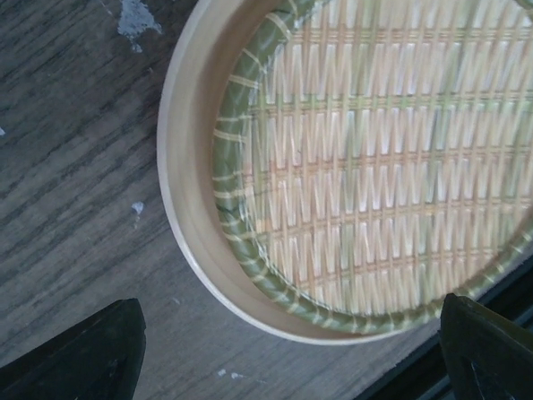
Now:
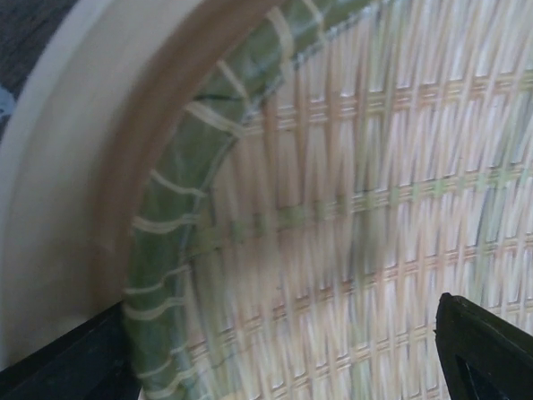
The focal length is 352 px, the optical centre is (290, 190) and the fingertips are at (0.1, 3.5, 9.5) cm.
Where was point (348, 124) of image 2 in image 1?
[349, 46]
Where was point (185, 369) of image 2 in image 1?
[240, 189]
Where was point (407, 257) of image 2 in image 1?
[382, 151]
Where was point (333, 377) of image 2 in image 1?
[328, 230]
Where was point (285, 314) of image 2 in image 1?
[301, 172]
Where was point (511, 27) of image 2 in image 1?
out of view
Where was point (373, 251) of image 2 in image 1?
[360, 141]
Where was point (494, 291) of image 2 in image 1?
[442, 188]
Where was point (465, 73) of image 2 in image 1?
[420, 24]
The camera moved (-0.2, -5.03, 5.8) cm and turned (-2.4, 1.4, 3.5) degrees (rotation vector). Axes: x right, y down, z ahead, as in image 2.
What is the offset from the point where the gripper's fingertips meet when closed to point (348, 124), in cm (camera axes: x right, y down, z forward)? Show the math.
Match in image 1: (349, 46)
Lens distortion: small
Corrected for the turn = (349, 46) rotated by (2.4, -1.4, -3.5) degrees = (332, 26)
Disparity in y = 26 − 124 = -98 px
Pixels from centre = 26 − 190 = -164 px
Depth = (focal length × move down − pixels from centre × move ahead) ÷ disparity = (352 × (-5.03) − (-164) × 5.8) ÷ (-98) = (-1770.56 − (-951.2)) ÷ (-98) = -819.36 ÷ (-98) = 8.4 cm
Right of the camera = (x − centre x) × depth ÷ focal length = (348 − 290) × 8.4 ÷ 352 = 1.4 cm
Down from the camera = (y − centre y) × depth ÷ focal length = (124 − 190) × 8.4 ÷ 352 = -1.6 cm
Offset = (right, down, depth) − fingertips = (1.4, -1.6, 8.4) − (0.1, 3.5, 9.5) = (1.3, -5.1, -1.1) cm
Between the fingers? no
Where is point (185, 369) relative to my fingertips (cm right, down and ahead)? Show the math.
Match in image 1: (240, 189)
Lens distortion: small
Corrected for the turn = (240, 189) rotated by (2.4, -1.4, -3.5) degrees = (231, 178)
Disparity in y = 178 − 369 = -191 px
Pixels from centre = 178 − 190 = -12 px
Depth = (focal length × move down − pixels from centre × move ahead) ÷ disparity = (352 × (-5.03) − (-12) × 5.8) ÷ (-191) = (-1770.56 − (-69.6)) ÷ (-191) = -1700.96 ÷ (-191) = 8.9 cm
Right of the camera = (x − centre x) × depth ÷ focal length = (185 − 290) × 8.9 ÷ 352 = -2.7 cm
Down from the camera = (y − centre y) × depth ÷ focal length = (369 − 190) × 8.9 ÷ 352 = 4.5 cm
Offset = (right, down, depth) − fingertips = (-2.7, 4.5, 8.9) − (0.1, 3.5, 9.5) = (-2.8, 1.0, -0.6) cm
Between the fingers? maybe
